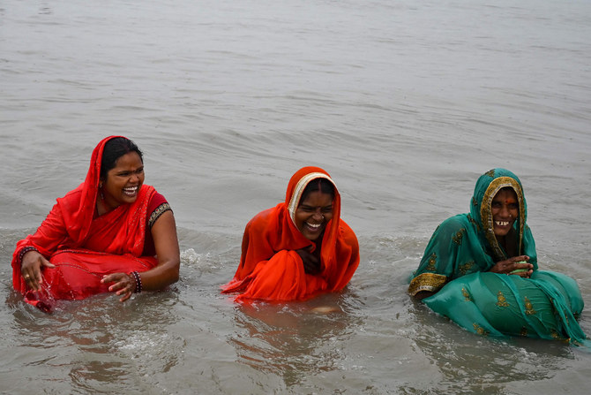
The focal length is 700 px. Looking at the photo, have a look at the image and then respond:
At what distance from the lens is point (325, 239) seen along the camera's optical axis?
4.77m

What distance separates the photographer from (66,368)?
3518 millimetres

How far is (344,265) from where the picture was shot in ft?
16.1

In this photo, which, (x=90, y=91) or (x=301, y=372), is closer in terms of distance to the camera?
(x=301, y=372)

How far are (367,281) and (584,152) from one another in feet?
19.2

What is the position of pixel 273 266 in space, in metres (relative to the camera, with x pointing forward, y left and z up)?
(4.70, 0.15, -0.46)

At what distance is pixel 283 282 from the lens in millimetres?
4664

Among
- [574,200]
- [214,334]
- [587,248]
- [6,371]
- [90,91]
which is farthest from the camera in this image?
[90,91]

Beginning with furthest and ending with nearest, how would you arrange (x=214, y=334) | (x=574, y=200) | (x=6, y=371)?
(x=574, y=200) > (x=214, y=334) > (x=6, y=371)

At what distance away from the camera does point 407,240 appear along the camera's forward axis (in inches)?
248

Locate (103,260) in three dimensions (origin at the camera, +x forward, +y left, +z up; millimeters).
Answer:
(4648, 1281, -418)

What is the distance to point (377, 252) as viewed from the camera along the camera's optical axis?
6070mm

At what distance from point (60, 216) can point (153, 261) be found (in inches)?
27.0

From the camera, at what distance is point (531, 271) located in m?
4.50

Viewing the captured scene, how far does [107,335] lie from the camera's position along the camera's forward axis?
3955 millimetres

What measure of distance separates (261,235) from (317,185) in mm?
585

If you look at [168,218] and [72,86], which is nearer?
[168,218]

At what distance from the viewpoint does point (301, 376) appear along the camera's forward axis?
3.58m

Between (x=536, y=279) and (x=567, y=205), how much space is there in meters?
3.39

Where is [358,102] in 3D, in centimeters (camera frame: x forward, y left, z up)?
(1216, -110, 165)

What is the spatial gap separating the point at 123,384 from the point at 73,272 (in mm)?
1335

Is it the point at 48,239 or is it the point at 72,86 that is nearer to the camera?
the point at 48,239

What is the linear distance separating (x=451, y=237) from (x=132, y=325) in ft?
6.90
